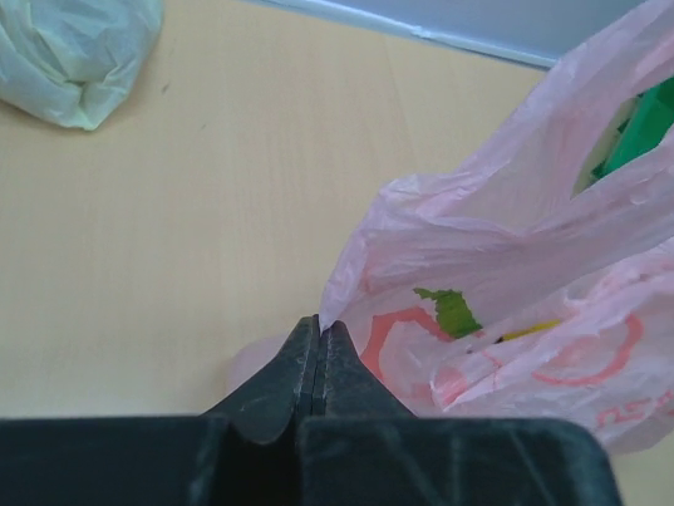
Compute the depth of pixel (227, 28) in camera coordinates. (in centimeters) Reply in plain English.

Relative to the camera, pixel (227, 28) sits at a depth of 53.3 centimetres.

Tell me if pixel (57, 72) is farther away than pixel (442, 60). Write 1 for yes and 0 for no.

0

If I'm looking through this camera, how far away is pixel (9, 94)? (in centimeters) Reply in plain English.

Pixel (9, 94) lies at roughly 37.4 centimetres from the camera.

